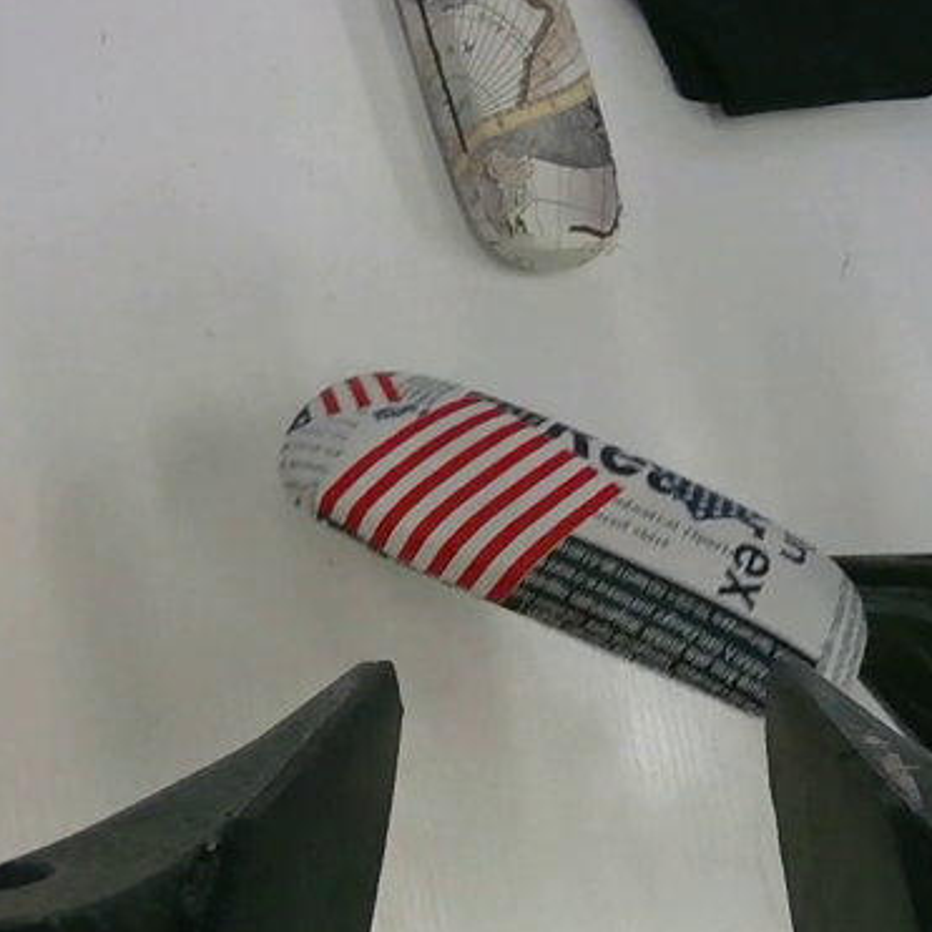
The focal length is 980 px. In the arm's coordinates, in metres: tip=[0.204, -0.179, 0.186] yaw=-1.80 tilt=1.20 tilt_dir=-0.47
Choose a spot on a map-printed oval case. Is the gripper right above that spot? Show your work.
Map-printed oval case: at (491, 28)
Spot straight below the gripper: (281, 747)
Gap right in the image ≈ 0.044 m
Gap up in the image ≈ 0.246 m
Image right, in the arm's axes = (cos(yaw), sin(yaw)) = (cos(-1.80), sin(-1.80)) = (-0.227, -0.974)
Image up, in the arm's axes = (-sin(yaw), cos(yaw)) = (0.974, -0.227)
Move = gap right · image right + gap up · image up = 0.044 · (-0.227, -0.974) + 0.246 · (0.974, -0.227) = (0.230, -0.099) m
Target = tip + move = (0.204, -0.179) + (0.230, -0.099) = (0.434, -0.278) m
Distance to move = √(0.230² + (-0.099)²) = 0.250 m
Lined up (within 0.02 m)? 0.250 ≥ 0.02, so no
